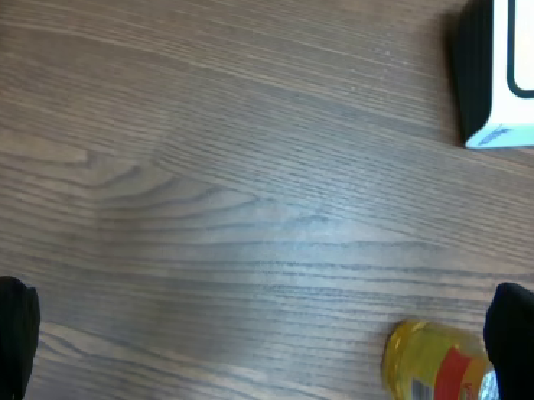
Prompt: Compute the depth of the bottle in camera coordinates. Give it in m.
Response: 0.274m

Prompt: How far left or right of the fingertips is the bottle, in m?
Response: Right 0.108m

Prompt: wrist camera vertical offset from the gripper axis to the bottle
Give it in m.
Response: Down 0.169m

